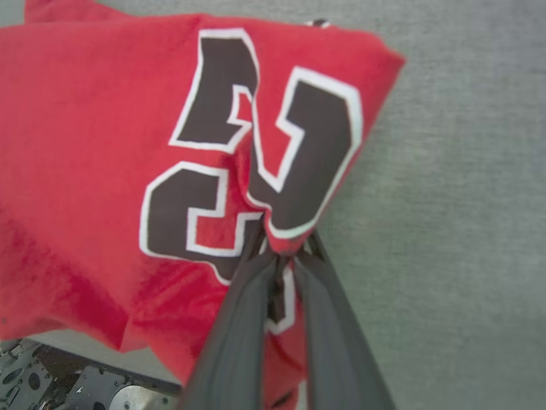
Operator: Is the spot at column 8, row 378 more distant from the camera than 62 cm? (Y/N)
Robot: N
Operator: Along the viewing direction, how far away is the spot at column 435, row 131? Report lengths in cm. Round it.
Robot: 11 cm
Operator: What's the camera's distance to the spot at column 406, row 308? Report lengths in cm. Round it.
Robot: 12 cm
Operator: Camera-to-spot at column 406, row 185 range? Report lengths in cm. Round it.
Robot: 11 cm
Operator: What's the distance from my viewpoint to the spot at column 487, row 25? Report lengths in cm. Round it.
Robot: 11 cm
